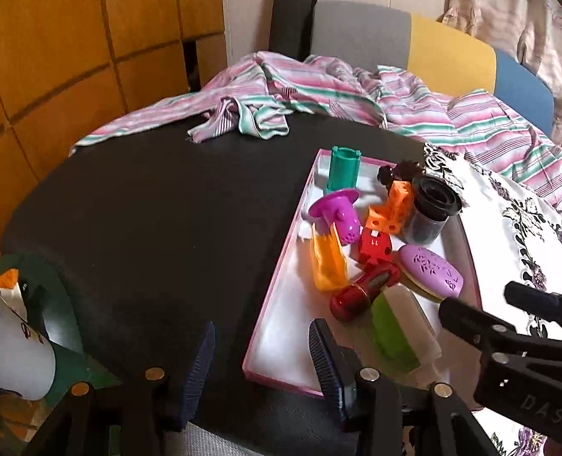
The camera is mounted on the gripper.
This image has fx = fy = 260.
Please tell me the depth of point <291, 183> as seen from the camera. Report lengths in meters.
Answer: 0.33 m
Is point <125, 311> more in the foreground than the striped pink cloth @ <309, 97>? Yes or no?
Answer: yes
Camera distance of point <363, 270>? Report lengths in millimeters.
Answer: 236 mm
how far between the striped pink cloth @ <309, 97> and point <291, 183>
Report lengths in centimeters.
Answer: 27 cm
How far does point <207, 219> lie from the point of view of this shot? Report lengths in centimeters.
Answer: 29 cm
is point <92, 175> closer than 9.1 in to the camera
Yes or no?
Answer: no
